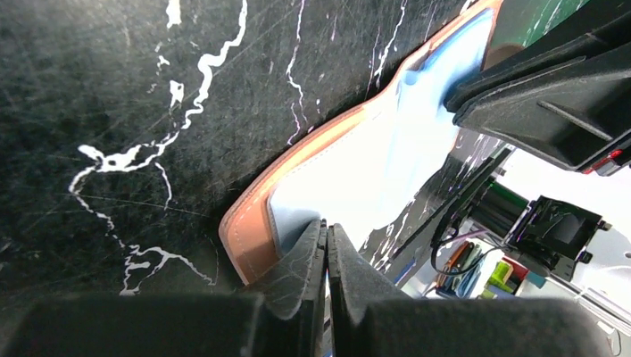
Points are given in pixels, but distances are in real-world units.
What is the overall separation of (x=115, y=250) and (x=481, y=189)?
1.574 feet

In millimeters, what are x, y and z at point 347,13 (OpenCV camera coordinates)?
(8, -41, 97)

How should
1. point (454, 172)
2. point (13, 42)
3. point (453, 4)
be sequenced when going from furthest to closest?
point (454, 172) → point (453, 4) → point (13, 42)

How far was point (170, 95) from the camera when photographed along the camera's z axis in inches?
2.78

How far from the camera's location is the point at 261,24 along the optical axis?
7.8 cm

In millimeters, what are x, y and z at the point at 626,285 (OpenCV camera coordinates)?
(339, 116, 400)

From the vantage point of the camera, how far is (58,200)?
0.065 metres

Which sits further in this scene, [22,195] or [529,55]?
[529,55]

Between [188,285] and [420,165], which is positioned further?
[420,165]

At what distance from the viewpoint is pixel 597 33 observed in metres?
0.158

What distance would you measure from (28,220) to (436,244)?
17.79 inches

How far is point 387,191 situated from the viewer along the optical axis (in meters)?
0.189

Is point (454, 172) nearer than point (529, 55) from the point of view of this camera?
No

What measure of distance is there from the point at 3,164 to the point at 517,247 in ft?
1.662

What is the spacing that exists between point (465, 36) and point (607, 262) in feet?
1.294

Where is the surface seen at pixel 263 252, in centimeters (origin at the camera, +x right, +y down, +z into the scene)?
(-1.6, 2.3, 12.3)

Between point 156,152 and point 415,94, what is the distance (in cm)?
10.3

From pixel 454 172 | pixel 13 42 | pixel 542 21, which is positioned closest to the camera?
pixel 13 42

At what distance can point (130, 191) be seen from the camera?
76 millimetres

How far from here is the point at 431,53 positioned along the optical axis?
143mm

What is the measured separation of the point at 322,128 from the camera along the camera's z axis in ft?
0.382

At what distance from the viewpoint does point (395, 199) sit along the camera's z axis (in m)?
0.204

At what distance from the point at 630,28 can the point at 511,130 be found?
62 millimetres
